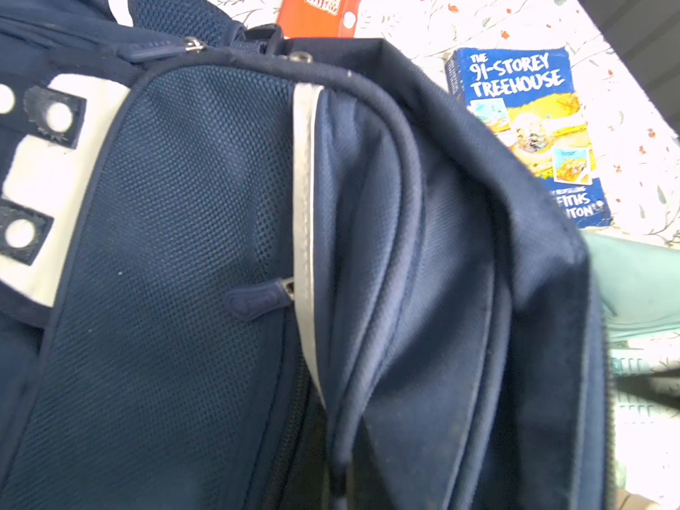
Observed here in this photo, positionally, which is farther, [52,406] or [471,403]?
[52,406]

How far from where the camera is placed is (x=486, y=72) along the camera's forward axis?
1.016ft

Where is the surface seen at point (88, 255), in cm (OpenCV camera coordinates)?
(-10.0, 0.0, 11.2)

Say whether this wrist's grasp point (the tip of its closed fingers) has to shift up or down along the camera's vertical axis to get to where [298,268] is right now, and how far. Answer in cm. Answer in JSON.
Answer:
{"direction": "up", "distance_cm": 4.7}

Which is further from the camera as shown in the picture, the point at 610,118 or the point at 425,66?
the point at 610,118

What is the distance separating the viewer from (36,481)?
0.115 m

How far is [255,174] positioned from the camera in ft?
0.301

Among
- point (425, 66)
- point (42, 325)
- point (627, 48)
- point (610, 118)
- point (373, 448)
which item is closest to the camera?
point (373, 448)

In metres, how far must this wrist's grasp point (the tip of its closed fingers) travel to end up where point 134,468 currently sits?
0.080

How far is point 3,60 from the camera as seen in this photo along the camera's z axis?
129 millimetres

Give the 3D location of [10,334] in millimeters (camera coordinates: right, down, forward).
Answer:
(-153, 34, 129)

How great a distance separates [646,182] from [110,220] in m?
0.541

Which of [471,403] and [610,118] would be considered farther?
[610,118]

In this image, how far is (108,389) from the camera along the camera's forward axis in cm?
10.9

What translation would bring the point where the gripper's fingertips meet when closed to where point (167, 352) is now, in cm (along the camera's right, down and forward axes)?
(-6.0, -1.8, 0.8)

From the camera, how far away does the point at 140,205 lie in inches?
4.09

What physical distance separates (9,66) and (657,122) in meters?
0.647

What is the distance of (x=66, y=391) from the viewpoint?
11.2 cm

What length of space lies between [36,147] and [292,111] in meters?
0.130

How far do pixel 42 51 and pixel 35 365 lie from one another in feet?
0.436

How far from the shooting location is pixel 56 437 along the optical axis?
113mm

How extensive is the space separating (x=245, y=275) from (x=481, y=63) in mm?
348

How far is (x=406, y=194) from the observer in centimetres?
7.4

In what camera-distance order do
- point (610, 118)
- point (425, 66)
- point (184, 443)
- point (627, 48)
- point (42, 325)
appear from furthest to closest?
point (627, 48) > point (610, 118) > point (425, 66) > point (42, 325) > point (184, 443)

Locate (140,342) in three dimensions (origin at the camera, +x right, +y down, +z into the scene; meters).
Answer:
(-0.075, 0.031, 0.105)

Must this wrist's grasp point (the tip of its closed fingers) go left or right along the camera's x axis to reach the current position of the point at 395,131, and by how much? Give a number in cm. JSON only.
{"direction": "right", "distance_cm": 1.7}
